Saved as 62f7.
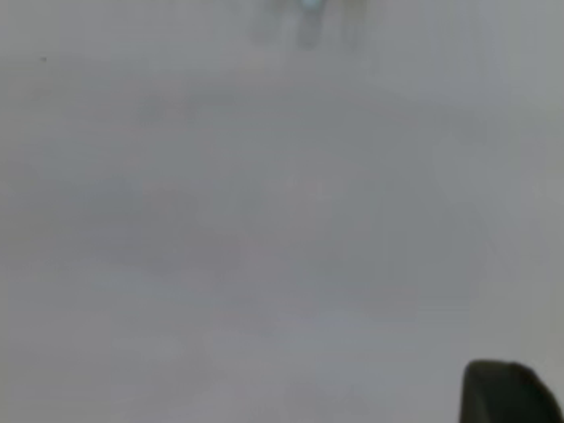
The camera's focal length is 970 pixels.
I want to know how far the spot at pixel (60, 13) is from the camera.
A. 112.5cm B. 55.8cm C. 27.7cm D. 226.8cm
B.

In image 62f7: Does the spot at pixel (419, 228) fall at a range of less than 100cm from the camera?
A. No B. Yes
B.

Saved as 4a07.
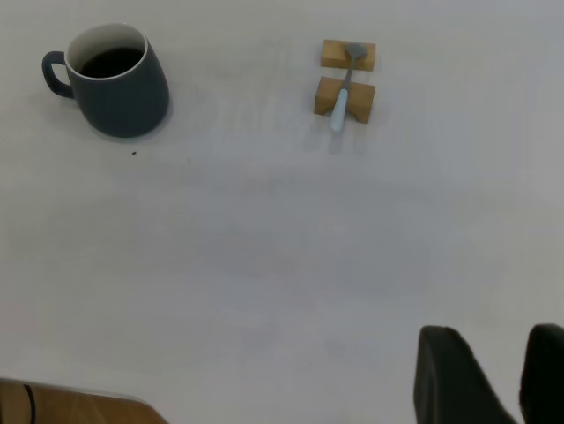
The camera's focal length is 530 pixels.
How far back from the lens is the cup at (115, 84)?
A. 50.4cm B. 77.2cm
A.

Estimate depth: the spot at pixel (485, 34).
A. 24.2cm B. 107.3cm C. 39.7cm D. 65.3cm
D.

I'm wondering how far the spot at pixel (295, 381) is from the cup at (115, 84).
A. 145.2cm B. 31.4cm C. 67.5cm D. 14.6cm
B.

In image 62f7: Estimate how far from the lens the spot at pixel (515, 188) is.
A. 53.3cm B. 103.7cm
A.

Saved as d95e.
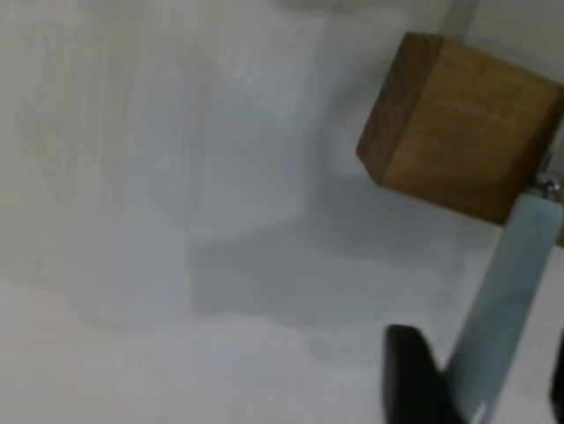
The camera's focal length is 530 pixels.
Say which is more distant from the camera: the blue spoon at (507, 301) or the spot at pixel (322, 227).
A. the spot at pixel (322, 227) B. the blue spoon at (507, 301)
A.

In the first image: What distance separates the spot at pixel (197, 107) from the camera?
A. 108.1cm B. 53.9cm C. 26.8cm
B.

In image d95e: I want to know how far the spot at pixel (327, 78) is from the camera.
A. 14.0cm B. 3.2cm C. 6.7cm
A.

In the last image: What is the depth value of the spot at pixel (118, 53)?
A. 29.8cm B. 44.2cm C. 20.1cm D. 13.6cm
D.

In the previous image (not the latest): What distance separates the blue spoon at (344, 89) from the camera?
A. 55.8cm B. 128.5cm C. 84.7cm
A.

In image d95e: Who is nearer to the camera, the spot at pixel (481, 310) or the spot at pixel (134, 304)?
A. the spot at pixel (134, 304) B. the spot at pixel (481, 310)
B.

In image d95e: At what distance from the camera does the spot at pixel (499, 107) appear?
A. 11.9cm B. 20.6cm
A.

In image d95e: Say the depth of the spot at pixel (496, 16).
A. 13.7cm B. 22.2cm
A.

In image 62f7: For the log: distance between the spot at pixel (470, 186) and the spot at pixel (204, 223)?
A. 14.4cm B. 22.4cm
A.

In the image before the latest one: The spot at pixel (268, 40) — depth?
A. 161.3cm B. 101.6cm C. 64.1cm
C.

